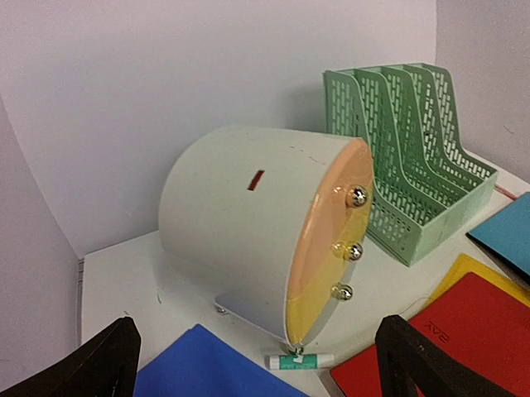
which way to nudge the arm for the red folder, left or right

Right, as far as I can tell.

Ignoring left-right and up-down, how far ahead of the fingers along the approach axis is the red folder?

12 cm ahead.

